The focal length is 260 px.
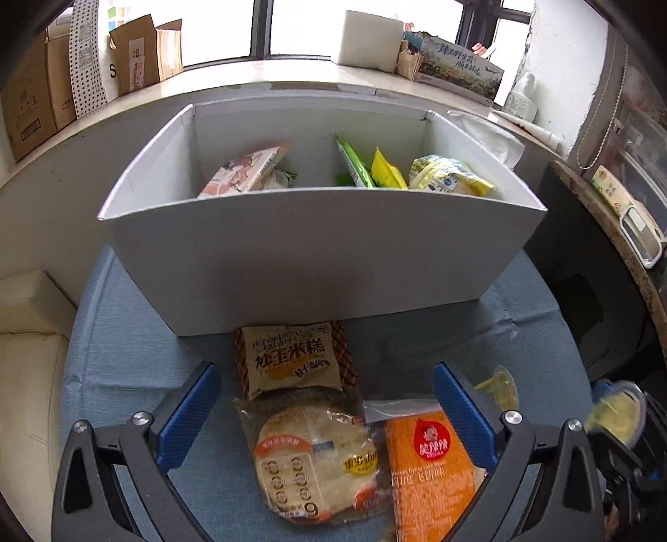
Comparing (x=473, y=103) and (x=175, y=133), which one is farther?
(x=473, y=103)

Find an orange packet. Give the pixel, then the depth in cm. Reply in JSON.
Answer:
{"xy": [429, 462], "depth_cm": 11.8}

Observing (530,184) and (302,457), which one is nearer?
(302,457)

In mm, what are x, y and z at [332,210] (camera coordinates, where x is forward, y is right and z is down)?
(110, 1, -35)

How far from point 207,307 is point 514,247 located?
0.231 meters

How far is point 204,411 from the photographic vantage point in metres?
0.087

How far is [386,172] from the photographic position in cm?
20.3

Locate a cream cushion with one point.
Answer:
(29, 375)

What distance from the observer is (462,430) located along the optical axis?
0.248ft

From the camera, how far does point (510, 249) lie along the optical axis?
0.547 ft

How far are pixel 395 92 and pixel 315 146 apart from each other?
0.154 meters

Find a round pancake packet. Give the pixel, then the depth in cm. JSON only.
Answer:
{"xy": [317, 454], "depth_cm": 12.5}

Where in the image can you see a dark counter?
(583,271)

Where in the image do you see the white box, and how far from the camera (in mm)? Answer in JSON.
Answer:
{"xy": [317, 258], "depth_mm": 134}

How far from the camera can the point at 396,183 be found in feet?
0.632

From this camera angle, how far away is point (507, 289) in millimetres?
245

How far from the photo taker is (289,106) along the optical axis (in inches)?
8.80

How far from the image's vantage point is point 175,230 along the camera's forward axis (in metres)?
0.098

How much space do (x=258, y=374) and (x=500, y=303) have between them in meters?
0.246

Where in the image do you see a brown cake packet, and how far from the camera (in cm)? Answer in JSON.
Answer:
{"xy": [292, 362], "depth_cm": 15.9}

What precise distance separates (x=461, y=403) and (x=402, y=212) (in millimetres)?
90

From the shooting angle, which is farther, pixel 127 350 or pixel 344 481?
pixel 127 350

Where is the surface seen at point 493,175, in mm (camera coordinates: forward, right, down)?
(185, 153, -106)
